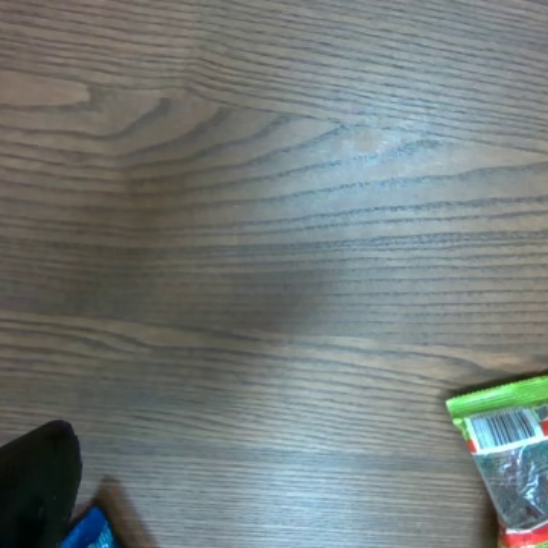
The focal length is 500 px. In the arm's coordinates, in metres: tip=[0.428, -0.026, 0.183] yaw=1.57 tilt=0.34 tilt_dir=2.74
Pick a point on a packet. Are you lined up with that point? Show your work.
Packet: at (535, 423)
Where the gripper would land: (285, 288)
Offset right in the picture ≈ 0.151 m
Offset up in the picture ≈ -0.084 m
Picture right, in the arm's axes = (cos(yaw), sin(yaw)) = (cos(1.57), sin(1.57)) = (0.001, 1.000)
Picture up, in the arm's axes = (-sin(yaw), cos(yaw)) = (-1.000, 0.001)
Move = offset right * picture right + offset up * picture up = 0.151 * (0.001, 1.000) + (-0.084) * (-1.000, 0.001) = (0.084, 0.151) m
Goal = tip + move = (0.428, -0.026) + (0.084, 0.151) = (0.512, 0.125) m
Distance to move = sqrt(0.084^2 + 0.151^2) = 0.173 m
Lined up (within 0.02 m)? 0.173 >= 0.02, so no
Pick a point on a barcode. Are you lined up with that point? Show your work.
Barcode: at (504, 426)
Where the gripper would land: (285, 288)
Offset right in the picture ≈ 0.132 m
Offset up in the picture ≈ -0.086 m
Picture right, in the arm's axes = (cos(yaw), sin(yaw)) = (cos(1.57), sin(1.57)) = (0.001, 1.000)
Picture up, in the arm's axes = (-sin(yaw), cos(yaw)) = (-1.000, 0.001)
Move = offset right * picture right + offset up * picture up = 0.132 * (0.001, 1.000) + (-0.086) * (-1.000, 0.001) = (0.086, 0.132) m
Goal = tip + move = (0.428, -0.026) + (0.086, 0.132) = (0.514, 0.106) m
Distance to move = sqrt(0.086^2 + 0.132^2) = 0.158 m
Lined up (within 0.02 m)? 0.158 >= 0.02, so no
